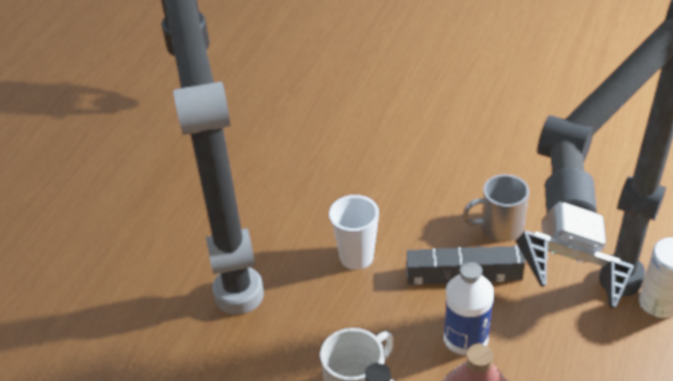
the box at (451, 261) depth estimate (centimetres) ... 156
the can at (668, 278) camera range (centimetres) ... 144
deeper object, point (34, 210) vs point (446, 360) ... point (34, 210)
which farther point (574, 189) vs the mug at (500, 216) ... mug at (500, 216)
the cup at (354, 241) observed depth (centimetres) ... 155
distant one of point (556, 343), point (614, 191) ... point (614, 191)
point (626, 30) camera range (centimetres) ... 206
camera range to point (665, 137) (centimetres) ... 134
